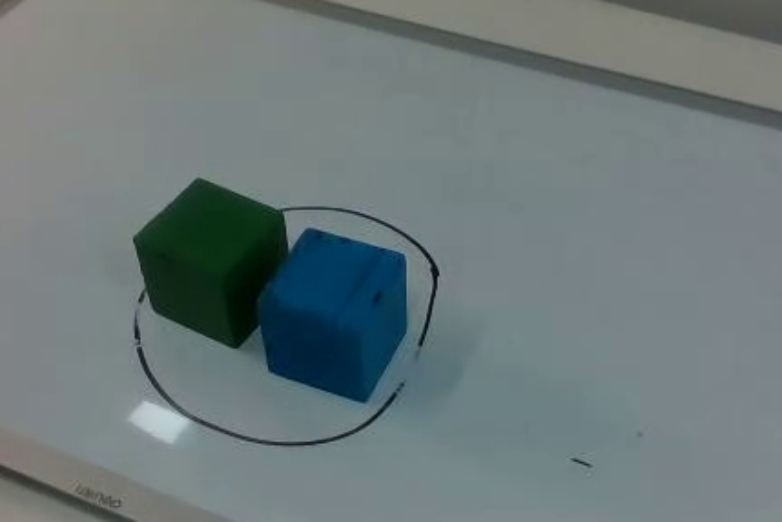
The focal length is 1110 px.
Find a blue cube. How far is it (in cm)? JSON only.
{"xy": [330, 311], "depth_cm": 46.1}
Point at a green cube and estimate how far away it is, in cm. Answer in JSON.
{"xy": [212, 261], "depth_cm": 48.8}
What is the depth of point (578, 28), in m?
0.703
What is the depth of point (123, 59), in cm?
68.3
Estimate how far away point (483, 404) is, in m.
0.495
